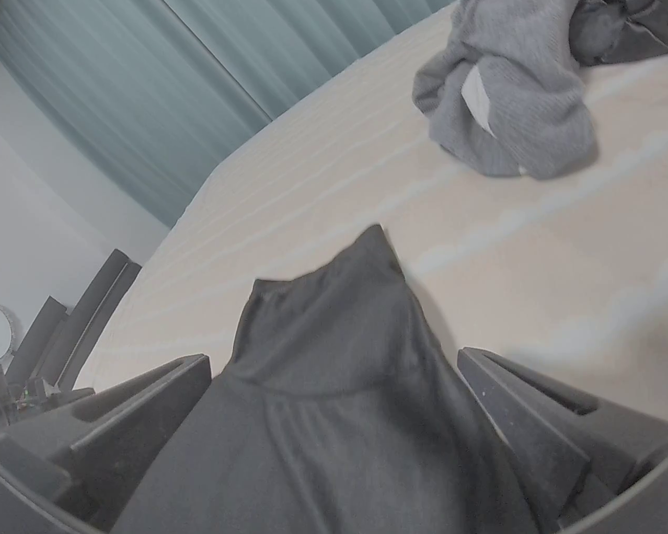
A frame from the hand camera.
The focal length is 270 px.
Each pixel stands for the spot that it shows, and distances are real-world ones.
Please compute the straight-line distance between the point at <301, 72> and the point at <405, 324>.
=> about 1.395 metres
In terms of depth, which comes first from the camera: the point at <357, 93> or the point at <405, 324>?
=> the point at <405, 324>
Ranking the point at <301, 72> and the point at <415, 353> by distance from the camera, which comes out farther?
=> the point at <301, 72>
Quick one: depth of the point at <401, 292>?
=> about 0.154 metres
